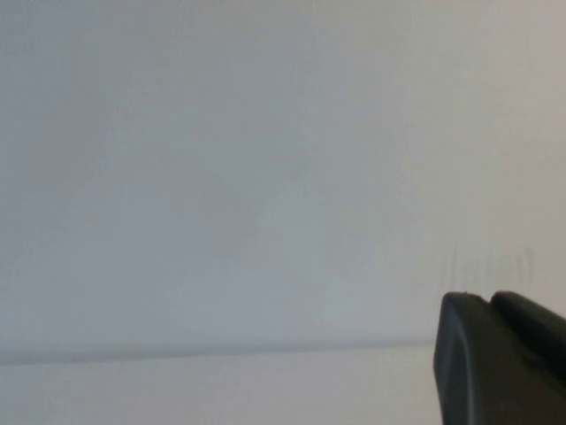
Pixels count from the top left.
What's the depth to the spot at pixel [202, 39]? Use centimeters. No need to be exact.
roughly 65 centimeters

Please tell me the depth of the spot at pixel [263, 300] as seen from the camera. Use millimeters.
roughly 770 millimeters

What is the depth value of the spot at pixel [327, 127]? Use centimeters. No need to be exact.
roughly 70 centimeters

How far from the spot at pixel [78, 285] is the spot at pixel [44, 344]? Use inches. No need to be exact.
roughly 4 inches

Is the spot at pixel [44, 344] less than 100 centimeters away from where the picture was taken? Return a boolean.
true

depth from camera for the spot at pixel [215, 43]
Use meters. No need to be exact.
roughly 0.65 meters

